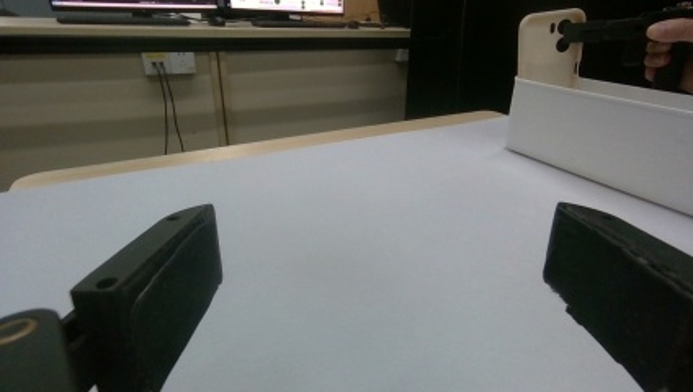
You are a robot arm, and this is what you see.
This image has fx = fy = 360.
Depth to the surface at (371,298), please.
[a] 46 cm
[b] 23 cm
[b]
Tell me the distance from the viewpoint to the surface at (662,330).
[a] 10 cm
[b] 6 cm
[b]
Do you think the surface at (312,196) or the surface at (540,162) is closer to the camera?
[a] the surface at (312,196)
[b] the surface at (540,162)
[a]
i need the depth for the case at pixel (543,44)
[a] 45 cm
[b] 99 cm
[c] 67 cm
[a]
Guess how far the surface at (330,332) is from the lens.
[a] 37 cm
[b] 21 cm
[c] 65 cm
[b]
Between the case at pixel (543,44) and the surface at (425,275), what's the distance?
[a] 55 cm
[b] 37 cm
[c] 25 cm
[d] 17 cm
[b]
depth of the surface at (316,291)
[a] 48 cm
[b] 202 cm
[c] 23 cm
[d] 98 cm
[c]
